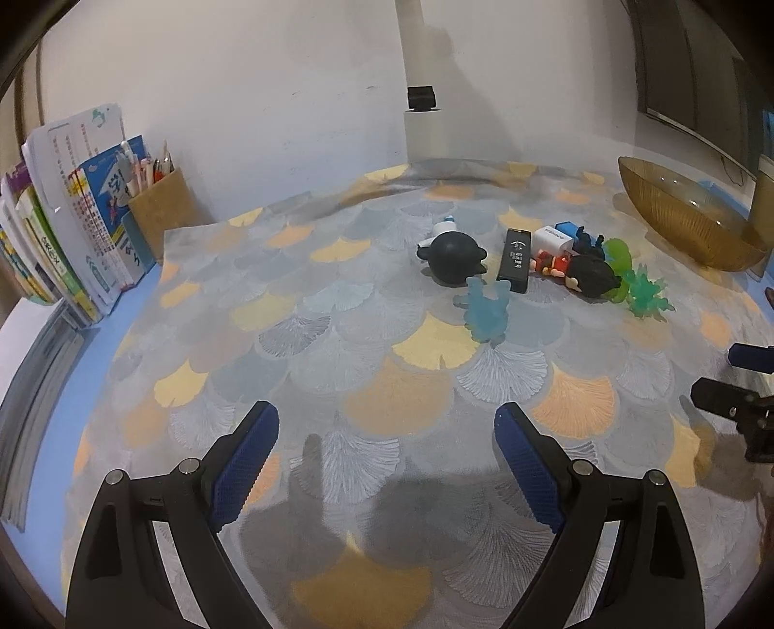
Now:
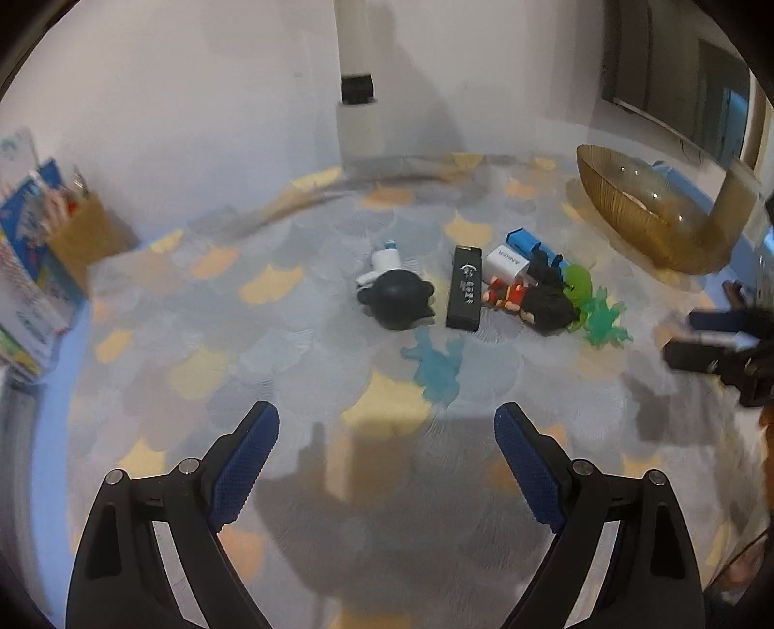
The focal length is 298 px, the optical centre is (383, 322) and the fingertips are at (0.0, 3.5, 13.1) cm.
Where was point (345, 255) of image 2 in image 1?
[409, 230]
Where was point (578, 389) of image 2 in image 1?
[623, 351]
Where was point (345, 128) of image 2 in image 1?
[411, 131]
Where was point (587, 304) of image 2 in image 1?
[627, 274]
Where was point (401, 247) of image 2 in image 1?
[458, 222]
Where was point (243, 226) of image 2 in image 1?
[318, 208]
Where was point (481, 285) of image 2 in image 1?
[529, 256]
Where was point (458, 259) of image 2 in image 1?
[509, 237]
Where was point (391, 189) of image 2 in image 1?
[453, 186]
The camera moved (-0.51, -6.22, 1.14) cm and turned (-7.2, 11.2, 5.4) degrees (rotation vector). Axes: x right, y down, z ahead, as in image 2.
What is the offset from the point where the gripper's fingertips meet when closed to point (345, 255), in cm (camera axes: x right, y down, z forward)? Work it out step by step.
Same point in image 1: (409, 230)
Lens distortion: small
Corrected for the turn = (409, 230) rotated by (7.2, -11.2, -5.4) degrees = (339, 187)
Shift in y = 187 - 255 = -68 px
Pixels from centre = 187 - 322 = -135 px
Depth = (focal length * move down - pixels from centre * move ahead) / shift = (298 * (-6.22) - (-135) * 1.14) / (-68) = (-1853.56 - (-153.9)) / (-68) = -1699.66 / (-68) = 25.0 cm
Right of the camera = (x - centre x) * depth / focal length = (345 - 383) * 25.0 / 298 = -3.2 cm
Down from the camera = (y - centre y) * depth / focal length = (255 - 322) * 25.0 / 298 = -5.6 cm
Offset = (right, down, depth) - fingertips = (-3.2, -5.6, 25.0) - (0.0, 3.5, 13.1) = (-3.2, -9.1, 11.9) cm
Between the fingers? no
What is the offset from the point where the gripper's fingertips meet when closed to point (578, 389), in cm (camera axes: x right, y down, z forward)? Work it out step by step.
Same point in image 1: (623, 351)
Lens distortion: too large to triangulate
Estimated depth ≈ 16.9 cm
Right of the camera ≈ 13.4 cm
Down from the camera ≈ 4.6 cm
Offset = (right, down, depth) - fingertips = (13.4, 4.6, 16.9) - (0.0, 3.5, 13.1) = (13.4, 1.1, 3.8) cm
Between the fingers? no
